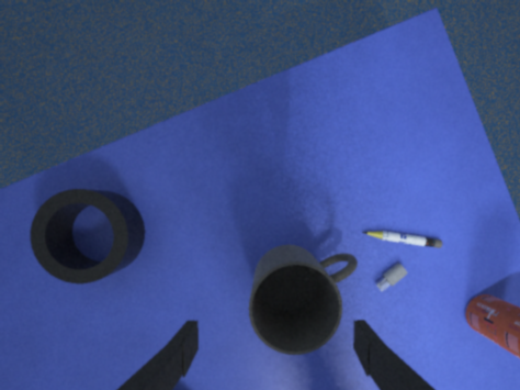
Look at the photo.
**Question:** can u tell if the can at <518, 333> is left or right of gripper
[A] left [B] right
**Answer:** B

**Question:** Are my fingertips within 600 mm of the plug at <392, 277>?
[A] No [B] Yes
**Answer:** B

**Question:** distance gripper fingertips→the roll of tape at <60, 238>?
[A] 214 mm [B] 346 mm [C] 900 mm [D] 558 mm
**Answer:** B

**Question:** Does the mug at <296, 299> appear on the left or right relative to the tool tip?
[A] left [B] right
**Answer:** B

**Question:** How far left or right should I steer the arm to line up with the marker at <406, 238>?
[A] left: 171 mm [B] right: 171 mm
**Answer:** B

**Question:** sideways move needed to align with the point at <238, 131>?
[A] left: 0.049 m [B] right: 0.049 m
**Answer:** A

